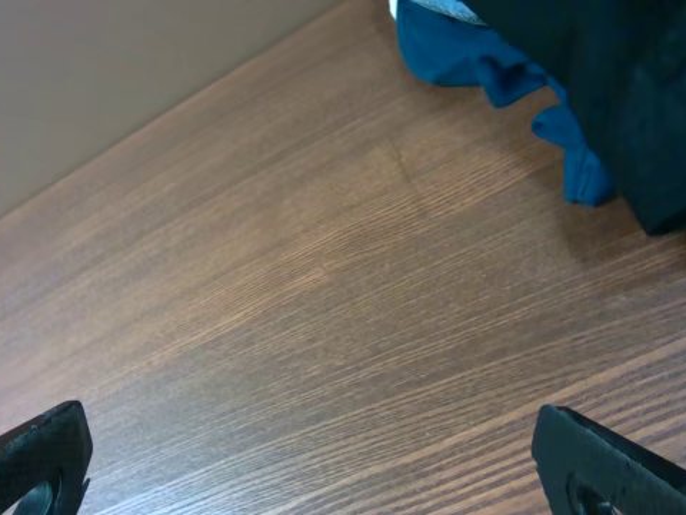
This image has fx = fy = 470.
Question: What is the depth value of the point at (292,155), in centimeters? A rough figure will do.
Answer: 39 cm.

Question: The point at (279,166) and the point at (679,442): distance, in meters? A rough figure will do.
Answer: approx 0.32 m

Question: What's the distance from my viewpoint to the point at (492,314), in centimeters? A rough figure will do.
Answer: Looks like 23 cm.

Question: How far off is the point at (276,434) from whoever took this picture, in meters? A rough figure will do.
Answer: The camera is 0.24 m from the point at (276,434).

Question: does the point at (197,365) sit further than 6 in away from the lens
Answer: Yes.

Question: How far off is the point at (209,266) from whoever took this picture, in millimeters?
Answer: The depth is 352 mm.

